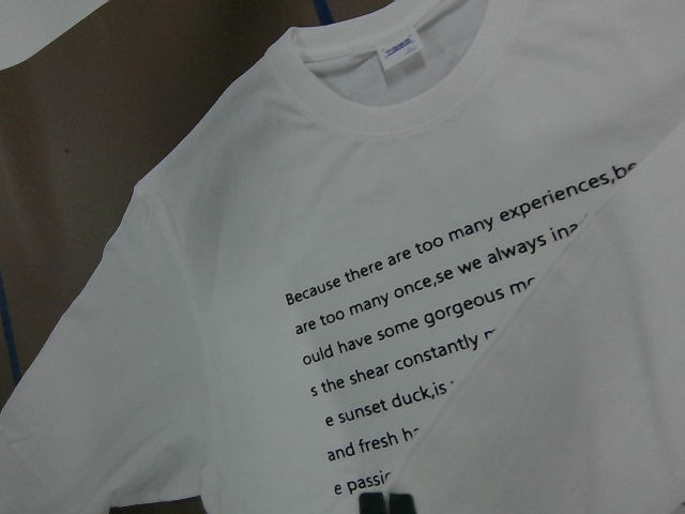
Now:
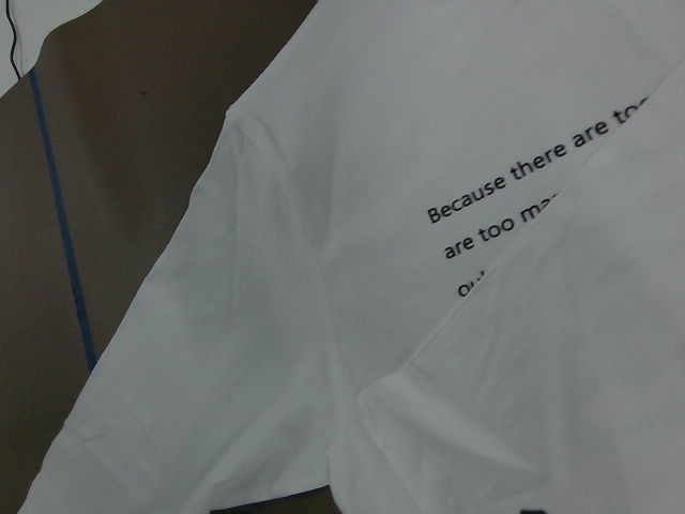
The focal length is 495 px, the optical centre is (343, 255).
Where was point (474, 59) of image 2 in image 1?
[328, 180]
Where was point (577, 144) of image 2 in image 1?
[390, 263]
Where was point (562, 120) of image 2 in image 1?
[383, 242]
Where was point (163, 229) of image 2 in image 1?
[80, 274]
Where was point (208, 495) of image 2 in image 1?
[108, 496]
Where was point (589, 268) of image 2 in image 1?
[387, 357]
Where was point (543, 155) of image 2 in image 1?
[367, 267]
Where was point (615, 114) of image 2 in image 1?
[416, 245]
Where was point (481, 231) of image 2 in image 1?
[321, 317]
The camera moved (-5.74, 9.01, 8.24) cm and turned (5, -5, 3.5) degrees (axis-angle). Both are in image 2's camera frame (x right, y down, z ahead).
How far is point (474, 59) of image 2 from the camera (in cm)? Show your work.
Same point in image 1: (328, 180)
Lens distortion: small
With the camera's turn undone = (328, 180) rotated by (-5, 5, -3.5) degrees = (368, 223)
Parallax in y = 223 − 59 = 164 px
Pixels from centre = 223 − 255 = -32 px
Depth = (focal length × move down − pixels from centre × move ahead) / parallax = (495 × 9.01 − (-32) × 8.24) / 164 = (4459.95 − (-263.68)) / 164 = 4723.63 / 164 = 28.8 cm
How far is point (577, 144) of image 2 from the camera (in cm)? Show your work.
Same point in image 1: (390, 263)
Lens distortion: small
With the camera's turn undone = (390, 263) rotated by (-5, 5, -3.5) degrees = (436, 302)
Parallax in y = 302 − 144 = 158 px
Pixels from centre = 302 − 255 = 47 px
Depth = (focal length × move down − pixels from centre × move ahead) / parallax = (495 × 9.01 − 47 × 8.24) / 158 = (4459.95 − 387.28) / 158 = 4072.67 / 158 = 25.8 cm
